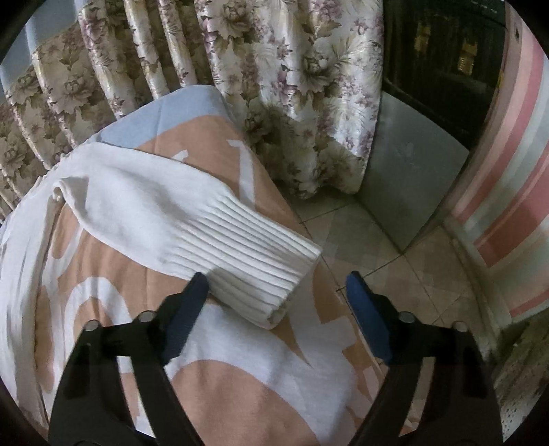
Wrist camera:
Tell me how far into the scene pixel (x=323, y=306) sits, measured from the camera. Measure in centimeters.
Roughly 11.3 cm.
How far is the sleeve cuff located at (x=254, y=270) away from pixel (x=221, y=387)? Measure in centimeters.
~7.0 cm
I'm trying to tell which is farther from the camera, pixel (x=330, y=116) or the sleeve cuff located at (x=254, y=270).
That would be pixel (x=330, y=116).
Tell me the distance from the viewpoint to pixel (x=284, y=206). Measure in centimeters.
I'd estimate 16.5 cm.
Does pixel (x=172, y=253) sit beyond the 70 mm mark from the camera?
Yes
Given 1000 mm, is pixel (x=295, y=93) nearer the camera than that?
Yes
